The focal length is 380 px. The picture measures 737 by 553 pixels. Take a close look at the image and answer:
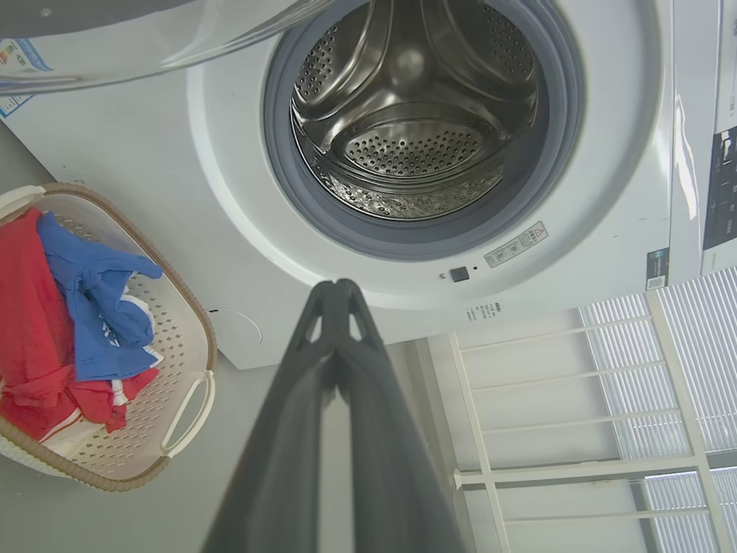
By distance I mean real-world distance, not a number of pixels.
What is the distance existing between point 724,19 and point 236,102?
474 mm

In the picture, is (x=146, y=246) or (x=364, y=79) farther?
(x=364, y=79)

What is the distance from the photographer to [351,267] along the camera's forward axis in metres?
0.552

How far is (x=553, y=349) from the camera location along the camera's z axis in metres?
1.899

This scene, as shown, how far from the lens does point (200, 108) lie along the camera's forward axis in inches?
16.27

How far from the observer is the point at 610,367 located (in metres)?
1.805

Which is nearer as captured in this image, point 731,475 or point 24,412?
point 24,412

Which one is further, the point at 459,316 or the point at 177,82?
the point at 459,316

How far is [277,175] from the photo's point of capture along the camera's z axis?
0.465 meters

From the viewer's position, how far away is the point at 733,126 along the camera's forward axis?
38.1cm

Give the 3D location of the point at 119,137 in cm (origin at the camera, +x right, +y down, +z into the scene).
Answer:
(-30.0, -16.7, 43.1)

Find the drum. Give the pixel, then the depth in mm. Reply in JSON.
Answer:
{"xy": [408, 130], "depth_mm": 789}

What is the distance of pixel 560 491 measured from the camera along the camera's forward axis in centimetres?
173.1

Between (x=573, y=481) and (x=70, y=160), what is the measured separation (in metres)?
2.097

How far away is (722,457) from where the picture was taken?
160.5 cm

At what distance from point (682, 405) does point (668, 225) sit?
169.2 cm

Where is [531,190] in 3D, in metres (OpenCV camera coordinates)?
(0.191, -0.102, 0.449)

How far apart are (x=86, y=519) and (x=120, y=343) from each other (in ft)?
0.742
